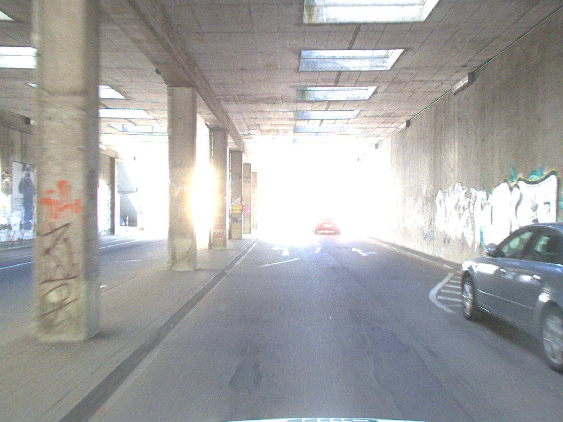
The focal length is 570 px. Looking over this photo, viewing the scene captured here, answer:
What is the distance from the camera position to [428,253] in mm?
19516

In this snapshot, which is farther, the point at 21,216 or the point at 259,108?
the point at 21,216

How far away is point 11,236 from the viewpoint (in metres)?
22.3

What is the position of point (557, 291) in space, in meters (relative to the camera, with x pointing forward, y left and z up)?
(5.60, -2.77, -0.77)

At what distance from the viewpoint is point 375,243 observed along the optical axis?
87.2ft

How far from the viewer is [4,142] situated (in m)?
21.7

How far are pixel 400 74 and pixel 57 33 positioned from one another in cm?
1048

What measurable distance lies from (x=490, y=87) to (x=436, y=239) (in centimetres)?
634

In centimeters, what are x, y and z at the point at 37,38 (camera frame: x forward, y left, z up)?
(636, 269, 182)

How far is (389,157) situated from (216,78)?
14.0 meters

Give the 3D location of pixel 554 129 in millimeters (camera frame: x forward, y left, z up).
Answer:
(10439, -5098, 1458)

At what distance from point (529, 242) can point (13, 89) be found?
51.5 ft

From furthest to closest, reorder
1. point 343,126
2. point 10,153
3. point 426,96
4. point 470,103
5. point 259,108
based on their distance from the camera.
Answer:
point 343,126
point 10,153
point 259,108
point 426,96
point 470,103

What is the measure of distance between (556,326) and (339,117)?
56.0 ft

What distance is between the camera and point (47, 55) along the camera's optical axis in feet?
20.3

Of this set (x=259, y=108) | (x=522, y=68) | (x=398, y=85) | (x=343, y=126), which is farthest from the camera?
(x=343, y=126)

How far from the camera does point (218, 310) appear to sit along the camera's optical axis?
859 centimetres

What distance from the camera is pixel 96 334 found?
6420mm

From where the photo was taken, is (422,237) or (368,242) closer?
(422,237)

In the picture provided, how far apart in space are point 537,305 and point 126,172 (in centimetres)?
3613

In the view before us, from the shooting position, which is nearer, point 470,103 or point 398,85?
point 470,103

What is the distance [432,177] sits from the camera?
19211 mm

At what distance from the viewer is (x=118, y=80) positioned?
1559 centimetres
